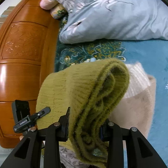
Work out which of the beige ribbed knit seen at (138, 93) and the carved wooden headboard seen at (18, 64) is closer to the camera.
beige ribbed knit

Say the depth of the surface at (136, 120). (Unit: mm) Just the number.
124

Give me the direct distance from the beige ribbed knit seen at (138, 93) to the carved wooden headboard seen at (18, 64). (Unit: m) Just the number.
0.638

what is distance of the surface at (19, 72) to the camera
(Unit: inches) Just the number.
16.0

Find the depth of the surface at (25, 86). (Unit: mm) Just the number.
443

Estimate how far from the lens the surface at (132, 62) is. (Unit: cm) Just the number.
26.3

